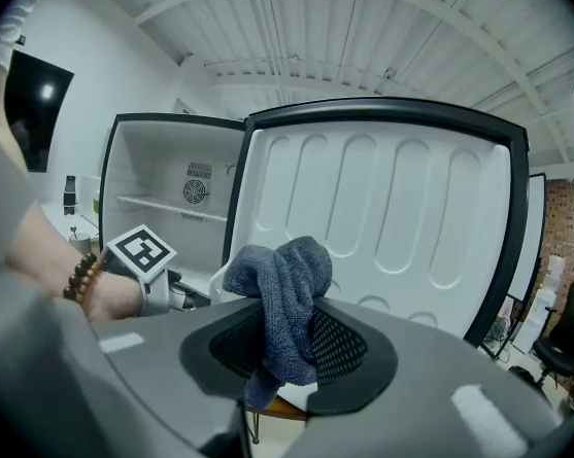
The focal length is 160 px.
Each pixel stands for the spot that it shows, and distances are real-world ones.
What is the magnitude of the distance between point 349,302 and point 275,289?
0.413ft

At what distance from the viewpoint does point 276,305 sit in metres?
0.09

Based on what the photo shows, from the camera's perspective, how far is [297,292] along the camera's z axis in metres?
0.10

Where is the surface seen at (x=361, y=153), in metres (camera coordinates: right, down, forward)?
(0.086, -0.087, 0.159)

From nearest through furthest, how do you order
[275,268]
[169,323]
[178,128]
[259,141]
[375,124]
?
[169,323]
[275,268]
[375,124]
[259,141]
[178,128]

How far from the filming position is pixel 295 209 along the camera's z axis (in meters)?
0.21

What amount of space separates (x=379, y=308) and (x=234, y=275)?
0.16 meters

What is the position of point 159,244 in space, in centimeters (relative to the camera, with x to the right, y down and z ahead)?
(-16.9, 2.2, 17.4)

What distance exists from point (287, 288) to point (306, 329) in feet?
0.10

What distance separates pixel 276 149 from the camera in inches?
8.87

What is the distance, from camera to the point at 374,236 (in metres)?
0.16

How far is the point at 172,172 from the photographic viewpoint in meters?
0.46

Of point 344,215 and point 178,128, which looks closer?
point 344,215

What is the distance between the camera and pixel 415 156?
125mm

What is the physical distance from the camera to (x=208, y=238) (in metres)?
0.53

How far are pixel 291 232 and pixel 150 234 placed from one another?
0.20 metres

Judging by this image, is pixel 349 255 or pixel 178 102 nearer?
pixel 349 255

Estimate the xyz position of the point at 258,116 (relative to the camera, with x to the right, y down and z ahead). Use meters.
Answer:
(-0.051, -0.192, 0.228)

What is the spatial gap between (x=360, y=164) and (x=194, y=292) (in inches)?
10.32

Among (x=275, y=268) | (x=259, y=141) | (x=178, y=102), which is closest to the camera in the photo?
(x=275, y=268)

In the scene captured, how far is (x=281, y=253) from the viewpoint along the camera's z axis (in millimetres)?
107

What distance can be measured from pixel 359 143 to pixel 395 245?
0.407ft
